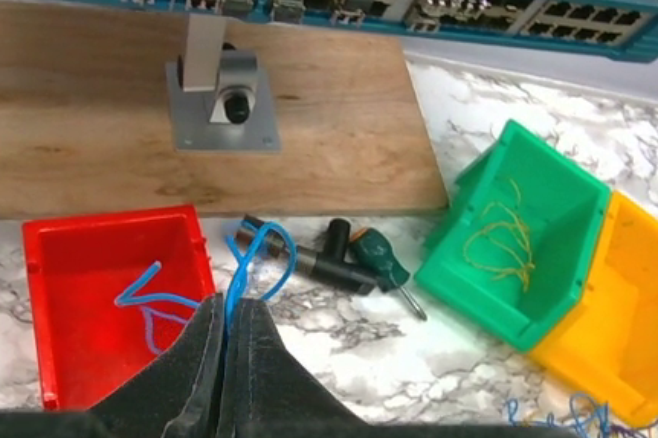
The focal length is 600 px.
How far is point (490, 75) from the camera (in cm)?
71.3
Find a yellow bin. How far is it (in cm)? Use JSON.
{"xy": [626, 347], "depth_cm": 58.2}
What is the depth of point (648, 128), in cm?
75.3
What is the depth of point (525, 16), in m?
0.294
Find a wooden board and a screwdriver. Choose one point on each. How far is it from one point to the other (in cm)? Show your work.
Wooden board: at (69, 136), depth: about 50.5 cm
Screwdriver: at (371, 247), depth: about 52.0 cm
Offset across the image: about 27.5 cm
Depth offset = 52.0 - 50.5 = 1.5 cm
Distance = sqrt(offset across the image^2 + depth offset^2) = sqrt(27.5^2 + 1.5^2) = 27.5 cm
